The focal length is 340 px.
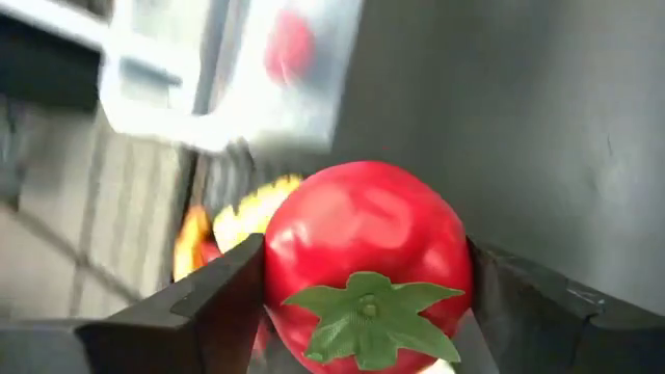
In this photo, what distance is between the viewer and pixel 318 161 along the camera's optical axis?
36.5cm

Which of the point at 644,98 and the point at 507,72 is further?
the point at 507,72

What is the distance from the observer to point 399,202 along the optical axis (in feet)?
0.302

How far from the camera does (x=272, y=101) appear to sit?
259mm

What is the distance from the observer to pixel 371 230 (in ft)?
0.285

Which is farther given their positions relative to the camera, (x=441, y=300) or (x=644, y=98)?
(x=644, y=98)

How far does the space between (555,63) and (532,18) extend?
0.145ft

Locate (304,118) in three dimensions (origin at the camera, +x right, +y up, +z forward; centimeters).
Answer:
(-2.7, 6.4, 30.3)

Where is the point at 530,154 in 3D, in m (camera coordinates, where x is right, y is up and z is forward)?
(0.155, 0.028, 0.266)

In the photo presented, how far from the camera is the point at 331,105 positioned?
0.338m

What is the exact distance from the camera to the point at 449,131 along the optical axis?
0.299 metres

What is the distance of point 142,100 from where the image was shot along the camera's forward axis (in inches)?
12.81

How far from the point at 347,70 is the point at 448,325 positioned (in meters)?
0.305

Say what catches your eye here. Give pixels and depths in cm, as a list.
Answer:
- tomato (366,273): 8.1 cm

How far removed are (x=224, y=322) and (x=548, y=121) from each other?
0.281 meters

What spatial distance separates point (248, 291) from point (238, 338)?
0.011 m

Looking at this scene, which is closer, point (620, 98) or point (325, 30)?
point (620, 98)

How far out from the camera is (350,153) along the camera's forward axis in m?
0.346
